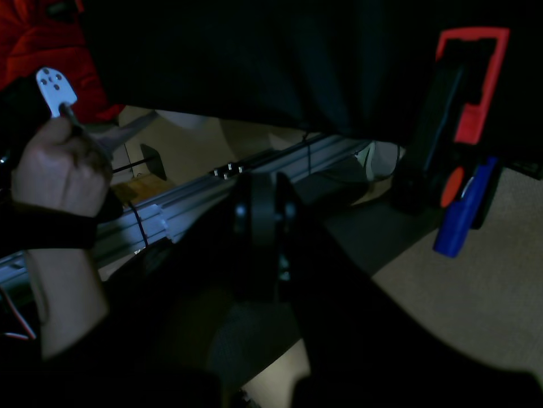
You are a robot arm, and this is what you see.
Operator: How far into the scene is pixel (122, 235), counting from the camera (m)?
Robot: Around 0.42 meters
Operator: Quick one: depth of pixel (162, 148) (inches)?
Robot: Around 97 inches
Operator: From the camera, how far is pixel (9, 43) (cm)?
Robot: Around 82 centimeters
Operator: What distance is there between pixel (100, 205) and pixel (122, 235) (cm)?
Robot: Around 12 centimeters
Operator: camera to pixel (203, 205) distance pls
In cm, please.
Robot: Around 47 centimeters
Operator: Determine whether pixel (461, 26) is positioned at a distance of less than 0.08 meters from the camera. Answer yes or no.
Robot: No
